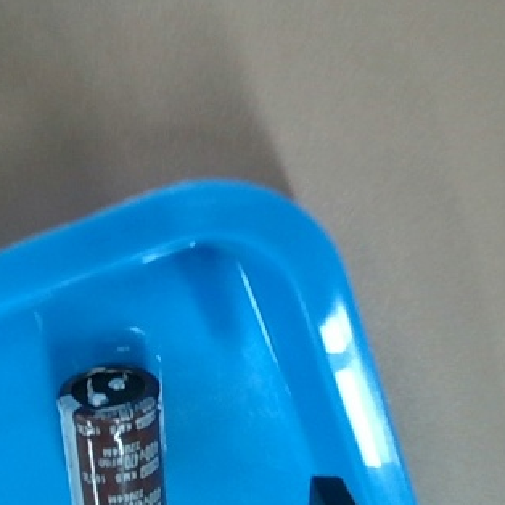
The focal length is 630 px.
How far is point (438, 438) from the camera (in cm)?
21.0
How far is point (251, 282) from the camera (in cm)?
18.4
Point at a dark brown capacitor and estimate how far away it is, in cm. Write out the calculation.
Position in the image: (118, 455)
Endpoints: (67, 461), (163, 450)
Apparent span = √((163 − 67)² + (461 − 450)²) = 97 px
Actual span ≈ 2.8 cm
Depth = focal length × actual span ÷ apparent span = 630 × 2.8 ÷ 97 = 18.2 cm
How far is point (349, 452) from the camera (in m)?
0.176
